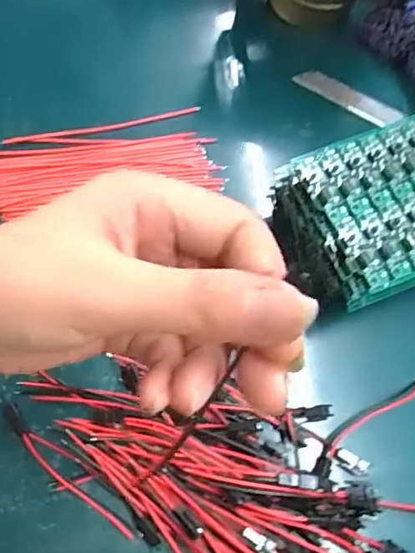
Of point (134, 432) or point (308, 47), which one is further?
point (308, 47)

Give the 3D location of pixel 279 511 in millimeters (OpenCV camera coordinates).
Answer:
(35, 126, 273)

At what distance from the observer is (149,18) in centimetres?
52.5

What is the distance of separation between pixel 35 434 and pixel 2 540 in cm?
6.0

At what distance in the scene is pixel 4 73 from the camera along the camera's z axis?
22.74 inches

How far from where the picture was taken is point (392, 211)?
315 millimetres

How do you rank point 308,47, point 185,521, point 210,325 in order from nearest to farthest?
point 210,325, point 185,521, point 308,47

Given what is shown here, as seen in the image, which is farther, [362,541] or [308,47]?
[308,47]

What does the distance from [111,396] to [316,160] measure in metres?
0.182

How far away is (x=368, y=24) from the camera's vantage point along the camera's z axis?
0.417 m

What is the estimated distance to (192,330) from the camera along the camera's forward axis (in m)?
0.150

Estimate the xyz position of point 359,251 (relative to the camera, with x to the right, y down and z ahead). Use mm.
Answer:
(78, -12, 302)

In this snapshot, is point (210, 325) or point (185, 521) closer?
point (210, 325)

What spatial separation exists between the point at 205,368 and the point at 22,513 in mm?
173

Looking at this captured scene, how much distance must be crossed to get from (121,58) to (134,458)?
465 millimetres

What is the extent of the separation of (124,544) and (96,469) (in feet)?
0.137

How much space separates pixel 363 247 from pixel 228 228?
0.506 feet

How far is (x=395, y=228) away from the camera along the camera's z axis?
0.311 metres

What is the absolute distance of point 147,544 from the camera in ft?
0.862

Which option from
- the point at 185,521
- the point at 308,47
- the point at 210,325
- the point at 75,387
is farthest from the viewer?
the point at 308,47

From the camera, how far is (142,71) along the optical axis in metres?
0.596

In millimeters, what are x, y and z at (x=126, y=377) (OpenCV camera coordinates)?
(-51, 63, 297)

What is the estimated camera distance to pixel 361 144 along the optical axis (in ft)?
1.080
